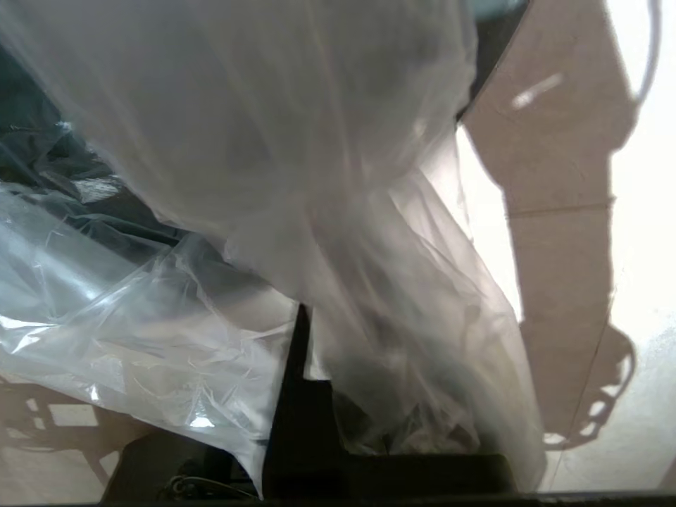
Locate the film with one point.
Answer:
(78,296)

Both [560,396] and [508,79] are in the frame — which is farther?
[560,396]

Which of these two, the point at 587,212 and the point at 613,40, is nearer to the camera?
the point at 613,40

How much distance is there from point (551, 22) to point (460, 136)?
10.6cm

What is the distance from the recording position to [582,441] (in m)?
0.700

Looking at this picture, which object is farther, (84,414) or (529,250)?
(84,414)

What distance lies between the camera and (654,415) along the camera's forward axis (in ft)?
2.170

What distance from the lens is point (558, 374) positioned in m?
0.604

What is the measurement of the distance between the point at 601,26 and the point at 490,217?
0.179 m

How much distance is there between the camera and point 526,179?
431 millimetres

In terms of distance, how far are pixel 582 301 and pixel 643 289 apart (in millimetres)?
63

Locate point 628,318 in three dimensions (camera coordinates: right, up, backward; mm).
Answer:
(339, -76, -543)

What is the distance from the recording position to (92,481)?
784 millimetres

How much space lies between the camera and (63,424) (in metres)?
0.677

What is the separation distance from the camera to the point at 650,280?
50.8 centimetres

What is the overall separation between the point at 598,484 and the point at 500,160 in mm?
642

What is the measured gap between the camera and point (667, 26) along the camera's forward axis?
35.3cm

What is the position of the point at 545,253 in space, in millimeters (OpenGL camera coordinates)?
(216, 0, -483)
